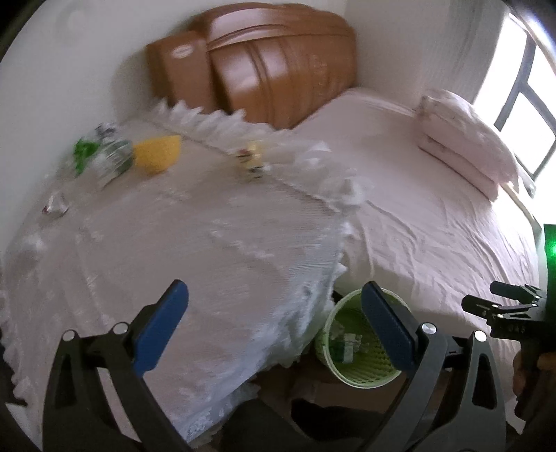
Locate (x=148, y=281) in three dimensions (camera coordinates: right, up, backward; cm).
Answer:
(-14.7, -6.3, -21.3)

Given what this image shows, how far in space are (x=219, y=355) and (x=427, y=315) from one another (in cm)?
62.9

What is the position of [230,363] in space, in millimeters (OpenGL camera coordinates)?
(-42, -131, -174)

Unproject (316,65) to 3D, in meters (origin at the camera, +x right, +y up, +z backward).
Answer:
(0.200, 0.766, -0.786)

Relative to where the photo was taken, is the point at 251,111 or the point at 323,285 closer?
the point at 323,285

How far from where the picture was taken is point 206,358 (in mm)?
173

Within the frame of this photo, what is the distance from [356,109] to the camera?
1064mm

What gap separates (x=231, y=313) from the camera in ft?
0.658

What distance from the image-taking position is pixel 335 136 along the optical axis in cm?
89.1

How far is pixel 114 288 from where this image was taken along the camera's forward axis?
8.03 inches

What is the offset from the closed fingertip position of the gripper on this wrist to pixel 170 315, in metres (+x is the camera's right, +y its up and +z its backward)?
(-0.050, -0.008, 0.042)

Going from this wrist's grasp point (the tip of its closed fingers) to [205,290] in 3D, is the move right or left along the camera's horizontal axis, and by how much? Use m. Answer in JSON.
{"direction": "left", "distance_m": 0.072}

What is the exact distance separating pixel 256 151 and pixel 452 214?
907 millimetres

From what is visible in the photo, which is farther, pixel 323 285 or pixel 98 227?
pixel 323 285

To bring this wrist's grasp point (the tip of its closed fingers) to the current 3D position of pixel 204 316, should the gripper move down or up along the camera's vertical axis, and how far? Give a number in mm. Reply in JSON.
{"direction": "down", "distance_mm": 56}

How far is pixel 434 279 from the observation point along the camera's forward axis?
1.766ft

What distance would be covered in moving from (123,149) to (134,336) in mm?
378

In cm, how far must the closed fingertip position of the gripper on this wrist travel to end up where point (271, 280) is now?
9.2

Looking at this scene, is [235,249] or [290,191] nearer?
[235,249]

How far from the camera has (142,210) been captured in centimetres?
26.7

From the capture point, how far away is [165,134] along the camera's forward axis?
0.371 meters

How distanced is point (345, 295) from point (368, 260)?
12.7 centimetres

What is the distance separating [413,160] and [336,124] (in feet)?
1.390

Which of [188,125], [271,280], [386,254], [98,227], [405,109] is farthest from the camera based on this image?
[405,109]

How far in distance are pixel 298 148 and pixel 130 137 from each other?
1.260 ft

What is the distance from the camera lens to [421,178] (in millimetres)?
793

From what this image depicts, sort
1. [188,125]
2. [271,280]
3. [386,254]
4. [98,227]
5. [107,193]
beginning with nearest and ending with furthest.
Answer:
[271,280] < [98,227] < [107,193] < [188,125] < [386,254]
